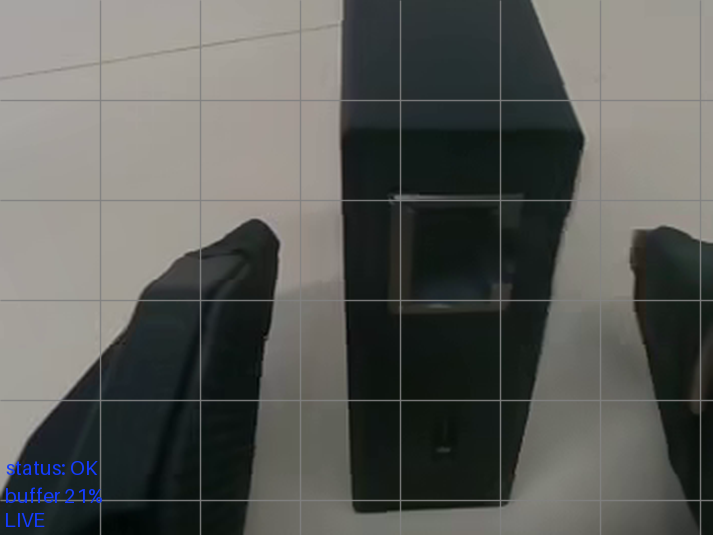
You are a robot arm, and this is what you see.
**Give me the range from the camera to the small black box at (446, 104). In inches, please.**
2.9 inches

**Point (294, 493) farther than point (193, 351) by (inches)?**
0.9 inches

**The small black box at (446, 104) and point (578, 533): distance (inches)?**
2.1 inches

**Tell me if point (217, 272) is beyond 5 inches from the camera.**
no

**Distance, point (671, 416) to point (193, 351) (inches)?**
2.3 inches

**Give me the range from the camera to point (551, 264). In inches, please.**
3.1 inches

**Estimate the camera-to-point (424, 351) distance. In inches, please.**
3.3 inches

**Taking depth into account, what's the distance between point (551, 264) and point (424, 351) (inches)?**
0.6 inches

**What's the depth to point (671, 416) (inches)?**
3.8 inches

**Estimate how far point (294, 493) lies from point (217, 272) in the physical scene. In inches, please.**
1.2 inches

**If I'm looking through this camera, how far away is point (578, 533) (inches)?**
3.7 inches

